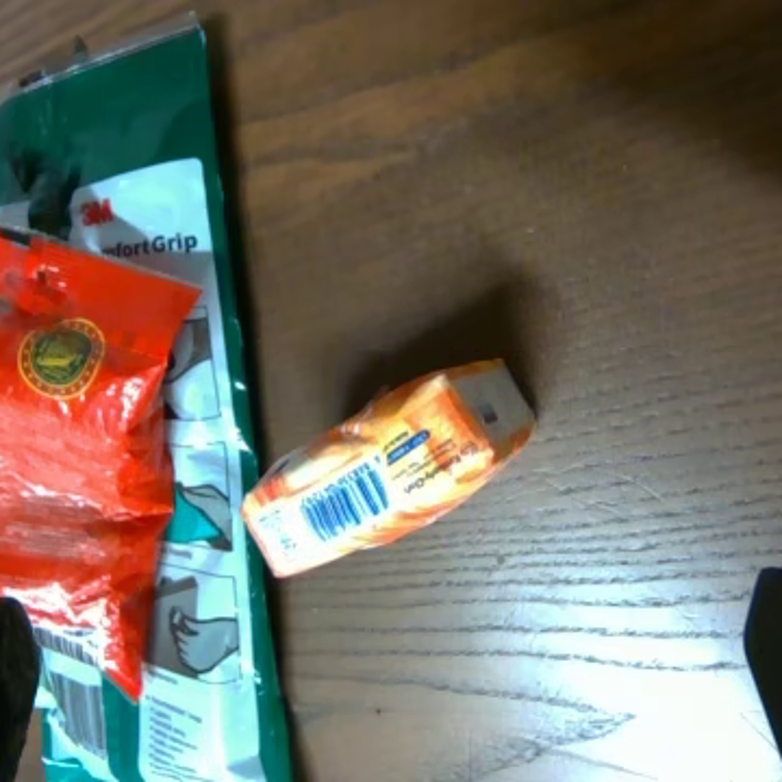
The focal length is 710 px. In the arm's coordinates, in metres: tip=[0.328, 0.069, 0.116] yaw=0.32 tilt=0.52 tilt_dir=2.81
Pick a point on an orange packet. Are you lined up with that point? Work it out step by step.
Orange packet: pixel (363, 487)
Where the gripper would land: (552, 458)
Offset right in the picture ≈ -0.037 m
Offset up in the picture ≈ 0.000 m
Picture right, in the arm's axes = (cos(yaw), sin(yaw)) = (cos(0.32), sin(0.32)) = (0.949, 0.315)
Picture up, in the arm's axes = (-sin(yaw), cos(yaw)) = (-0.315, 0.949)
Move = offset right * picture right + offset up * picture up = -0.037 * (0.949, 0.315) + 0.000 * (-0.315, 0.949) = (-0.035, -0.012) m
Target = tip + move = (0.328, 0.069) + (-0.035, -0.012) = (0.293, 0.057) m
Distance to move = sqrt((-0.035)^2 + (-0.012)^2) = 0.037 m
Lined up (within 0.02 m)? 0.037 >= 0.02, so no
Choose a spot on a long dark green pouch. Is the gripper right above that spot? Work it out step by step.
Long dark green pouch: pixel (87, 144)
Where the gripper would land: (552, 458)
Offset right in the picture ≈ -0.164 m
Offset up in the picture ≈ 0.102 m
Picture right, in the arm's axes = (cos(yaw), sin(yaw)) = (cos(0.32), sin(0.32)) = (0.949, 0.315)
Picture up, in the arm's axes = (-sin(yaw), cos(yaw)) = (-0.315, 0.949)
Move = offset right * picture right + offset up * picture up = -0.164 * (0.949, 0.315) + 0.102 * (-0.315, 0.949) = (-0.188, 0.045) m
Target = tip + move = (0.328, 0.069) + (-0.188, 0.045) = (0.140, 0.114) m
Distance to move = sqrt((-0.188)^2 + 0.045^2) = 0.193 m
Lined up (within 0.02 m)? 0.193 >= 0.02, so no
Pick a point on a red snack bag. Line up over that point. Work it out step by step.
Red snack bag: pixel (48, 324)
Where the gripper would land: (552, 458)
Offset right in the picture ≈ -0.151 m
Offset up in the picture ≈ 0.038 m
Picture right, in the arm's axes = (cos(yaw), sin(yaw)) = (cos(0.32), sin(0.32)) = (0.949, 0.315)
Picture up, in the arm's axes = (-sin(yaw), cos(yaw)) = (-0.315, 0.949)
Move = offset right * picture right + offset up * picture up = -0.151 * (0.949, 0.315) + 0.038 * (-0.315, 0.949) = (-0.155, -0.012) m
Target = tip + move = (0.328, 0.069) + (-0.155, -0.012) = (0.173, 0.057) m
Distance to move = sqrt((-0.155)^2 + (-0.012)^2) = 0.155 m
Lined up to begin with (within 0.02 m)? 0.155 >= 0.02, so no
